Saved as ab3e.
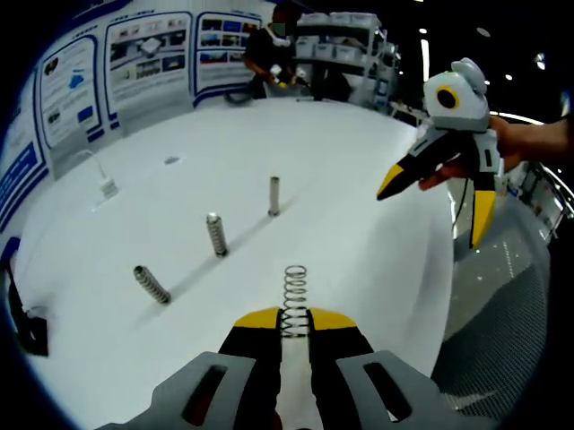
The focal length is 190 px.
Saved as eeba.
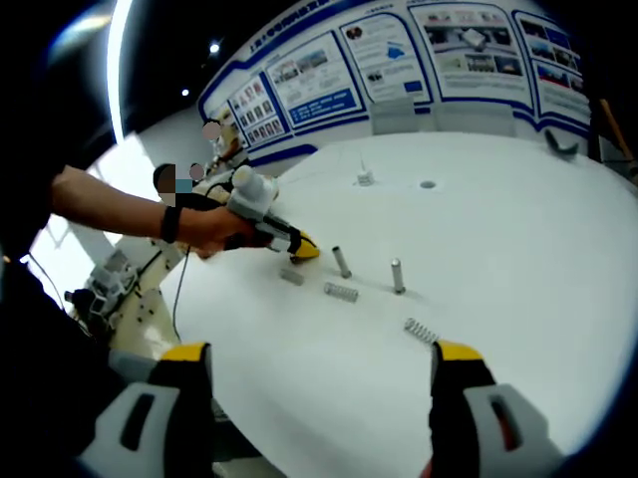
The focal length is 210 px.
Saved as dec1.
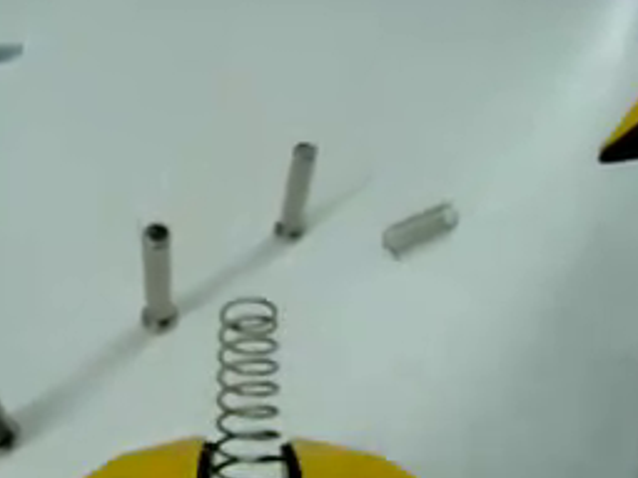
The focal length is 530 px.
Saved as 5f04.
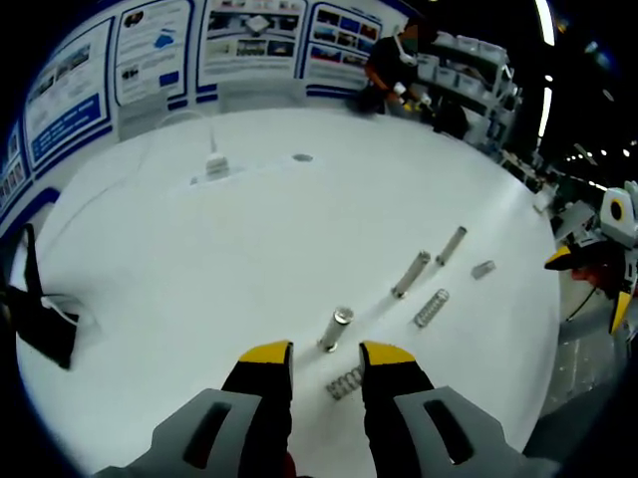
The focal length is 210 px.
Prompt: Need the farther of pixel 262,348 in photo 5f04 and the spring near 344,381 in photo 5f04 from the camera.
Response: The spring near 344,381 in photo 5f04.

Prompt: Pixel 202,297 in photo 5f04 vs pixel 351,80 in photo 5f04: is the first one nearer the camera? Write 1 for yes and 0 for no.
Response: 1

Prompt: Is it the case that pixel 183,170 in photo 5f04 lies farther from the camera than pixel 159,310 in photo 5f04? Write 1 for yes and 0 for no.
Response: 1

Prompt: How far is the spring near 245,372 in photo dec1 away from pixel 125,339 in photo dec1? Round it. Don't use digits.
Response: Two inches.

